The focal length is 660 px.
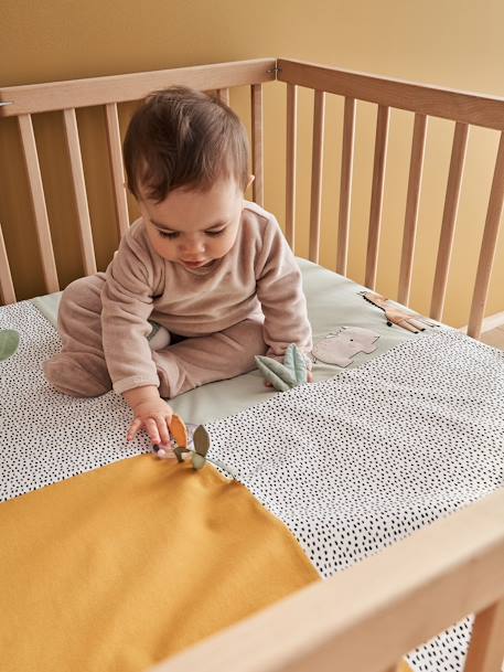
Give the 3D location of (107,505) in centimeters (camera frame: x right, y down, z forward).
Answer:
(-18, 21, 82)

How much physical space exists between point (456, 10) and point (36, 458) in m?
1.72

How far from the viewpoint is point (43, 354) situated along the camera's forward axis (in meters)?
1.18

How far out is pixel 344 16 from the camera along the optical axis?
1.70 metres

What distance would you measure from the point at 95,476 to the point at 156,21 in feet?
3.47

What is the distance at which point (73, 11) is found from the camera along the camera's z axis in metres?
1.35

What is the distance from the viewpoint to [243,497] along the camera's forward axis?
0.83 metres

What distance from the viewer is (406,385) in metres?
1.06

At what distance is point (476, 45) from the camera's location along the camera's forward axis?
6.49ft

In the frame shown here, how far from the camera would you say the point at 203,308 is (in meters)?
1.10

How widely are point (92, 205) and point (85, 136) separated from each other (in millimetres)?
159

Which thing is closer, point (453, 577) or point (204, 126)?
point (453, 577)

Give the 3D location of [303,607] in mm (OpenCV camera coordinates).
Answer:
(24, 125, 303)

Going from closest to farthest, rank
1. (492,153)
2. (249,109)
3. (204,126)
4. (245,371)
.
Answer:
1. (204,126)
2. (245,371)
3. (249,109)
4. (492,153)

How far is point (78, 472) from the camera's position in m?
0.88

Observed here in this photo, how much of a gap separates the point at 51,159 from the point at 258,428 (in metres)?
0.85

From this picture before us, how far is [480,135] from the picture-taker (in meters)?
2.12

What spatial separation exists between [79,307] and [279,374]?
356 millimetres

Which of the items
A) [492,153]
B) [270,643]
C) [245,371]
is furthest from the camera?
[492,153]

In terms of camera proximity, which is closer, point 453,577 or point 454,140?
point 453,577

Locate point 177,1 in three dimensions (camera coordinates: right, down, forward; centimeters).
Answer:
(-17, -74, 146)

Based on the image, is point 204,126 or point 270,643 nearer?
point 270,643

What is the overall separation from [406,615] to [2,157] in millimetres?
1340
